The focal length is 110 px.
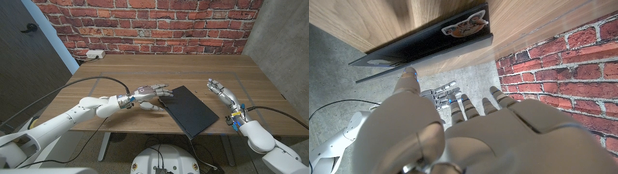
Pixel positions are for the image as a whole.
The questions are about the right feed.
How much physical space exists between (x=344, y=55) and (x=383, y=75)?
2.727 ft

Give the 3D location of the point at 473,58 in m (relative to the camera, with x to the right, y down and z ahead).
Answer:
(0.068, -0.158, 0.597)

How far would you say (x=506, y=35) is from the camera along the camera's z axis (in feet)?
1.10

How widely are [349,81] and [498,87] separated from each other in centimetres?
119.0

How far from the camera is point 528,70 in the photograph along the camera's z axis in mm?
715

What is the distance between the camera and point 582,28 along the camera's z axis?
1.432 ft

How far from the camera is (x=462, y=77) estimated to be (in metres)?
1.00

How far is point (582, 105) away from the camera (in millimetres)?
491

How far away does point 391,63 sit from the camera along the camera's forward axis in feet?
0.95

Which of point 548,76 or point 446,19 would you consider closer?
point 446,19

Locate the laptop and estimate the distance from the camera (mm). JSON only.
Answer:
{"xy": [430, 40], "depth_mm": 210}

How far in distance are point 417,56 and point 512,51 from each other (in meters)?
0.61

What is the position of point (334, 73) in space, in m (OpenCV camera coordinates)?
(-0.843, -0.097, 0.718)

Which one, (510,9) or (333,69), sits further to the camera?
(333,69)

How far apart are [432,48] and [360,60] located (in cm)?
14.5

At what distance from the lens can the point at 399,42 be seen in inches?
7.28

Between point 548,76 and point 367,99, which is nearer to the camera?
point 548,76

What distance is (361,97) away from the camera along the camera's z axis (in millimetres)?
766
